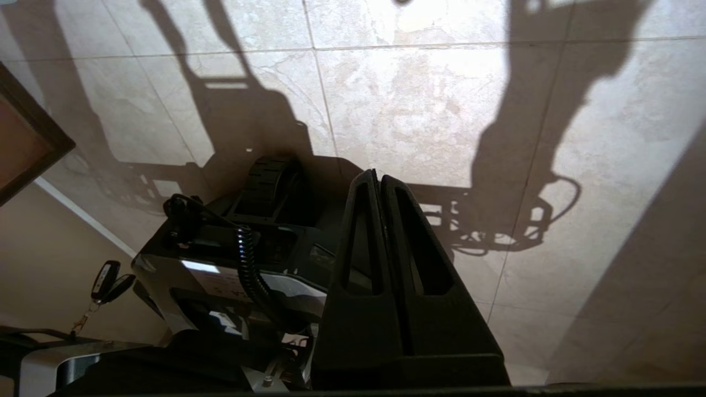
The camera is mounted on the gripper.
**Identify the one closer to the camera: the surface at 647,300 or the surface at 473,94.**
surface at 473,94

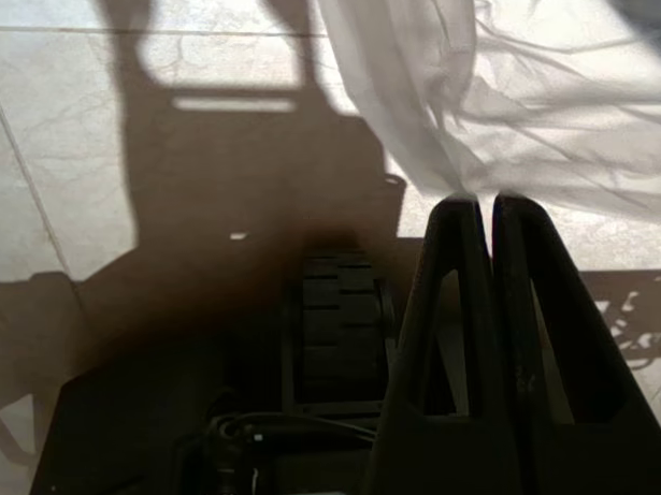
**Identify the one closer to the camera: the surface at 283,168 or the surface at 244,271.**
surface at 283,168

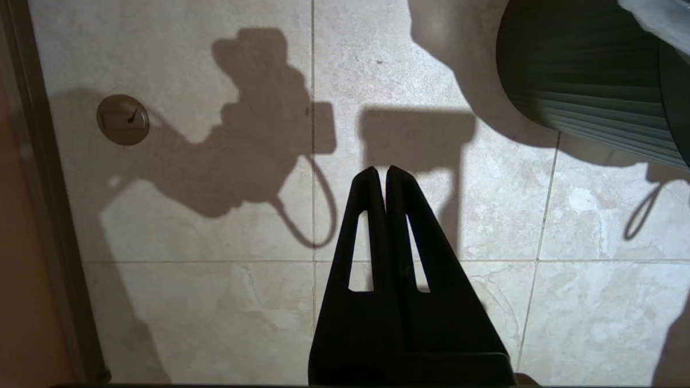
**Identify the one closer to the camera: the surface at 107,308 or the surface at 476,8.**
surface at 476,8

